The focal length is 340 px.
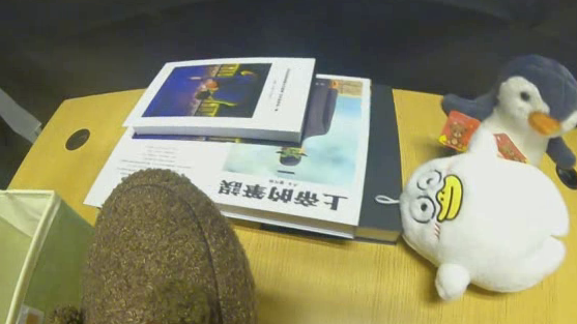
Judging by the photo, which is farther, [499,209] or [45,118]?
[45,118]

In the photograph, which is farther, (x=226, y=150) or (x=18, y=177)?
(x=18, y=177)

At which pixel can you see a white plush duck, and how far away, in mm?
(487, 222), 280 mm

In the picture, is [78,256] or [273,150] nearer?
[78,256]

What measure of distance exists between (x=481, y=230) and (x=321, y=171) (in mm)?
181

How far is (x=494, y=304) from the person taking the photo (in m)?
0.315

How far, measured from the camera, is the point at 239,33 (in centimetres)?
58.1

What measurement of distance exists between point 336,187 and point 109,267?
0.887ft

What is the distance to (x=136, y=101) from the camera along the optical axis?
652 millimetres

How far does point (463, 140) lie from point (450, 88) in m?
0.253

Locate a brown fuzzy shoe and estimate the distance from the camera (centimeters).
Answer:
(166,299), 10.2 centimeters

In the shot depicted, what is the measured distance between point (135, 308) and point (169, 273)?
20mm

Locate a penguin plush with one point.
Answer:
[532,109]

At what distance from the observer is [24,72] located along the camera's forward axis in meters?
0.683

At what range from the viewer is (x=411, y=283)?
0.347 metres

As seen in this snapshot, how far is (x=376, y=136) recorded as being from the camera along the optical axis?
0.445 metres

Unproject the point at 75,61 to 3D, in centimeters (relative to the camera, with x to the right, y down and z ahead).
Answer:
(-47.1, -30.4, 65.6)

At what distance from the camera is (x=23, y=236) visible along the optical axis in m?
0.381

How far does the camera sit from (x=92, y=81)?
701 millimetres

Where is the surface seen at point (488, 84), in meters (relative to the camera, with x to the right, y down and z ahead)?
(0.366, -0.186, 0.537)
